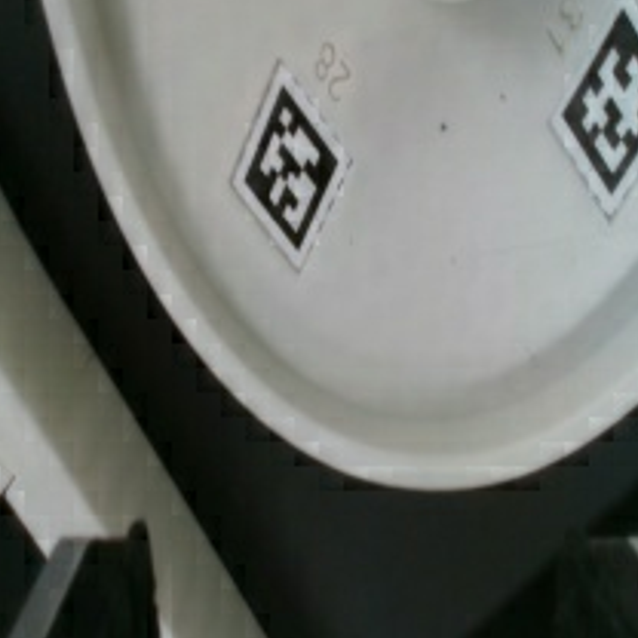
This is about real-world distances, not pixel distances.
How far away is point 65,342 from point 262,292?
0.212 ft

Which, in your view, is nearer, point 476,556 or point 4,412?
point 4,412

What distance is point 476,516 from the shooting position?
16.2 centimetres

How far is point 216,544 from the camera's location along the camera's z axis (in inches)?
6.86

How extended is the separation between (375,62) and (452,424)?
0.07m

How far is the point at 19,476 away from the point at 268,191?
0.282 feet

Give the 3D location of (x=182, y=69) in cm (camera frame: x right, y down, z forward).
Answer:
(-3.8, -3.9, 13.6)

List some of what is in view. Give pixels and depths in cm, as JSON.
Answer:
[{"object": "pale strip", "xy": [84, 391], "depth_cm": 15.5}]

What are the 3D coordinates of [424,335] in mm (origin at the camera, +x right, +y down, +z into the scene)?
(32, 3, 148)

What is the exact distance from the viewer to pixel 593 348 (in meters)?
0.14

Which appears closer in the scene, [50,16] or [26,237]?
[50,16]

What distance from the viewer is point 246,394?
0.14 meters

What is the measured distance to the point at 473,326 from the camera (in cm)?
14.6

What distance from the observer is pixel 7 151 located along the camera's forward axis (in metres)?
0.15

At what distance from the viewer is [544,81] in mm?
128

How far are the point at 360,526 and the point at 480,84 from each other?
8.9cm

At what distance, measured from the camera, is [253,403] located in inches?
5.57
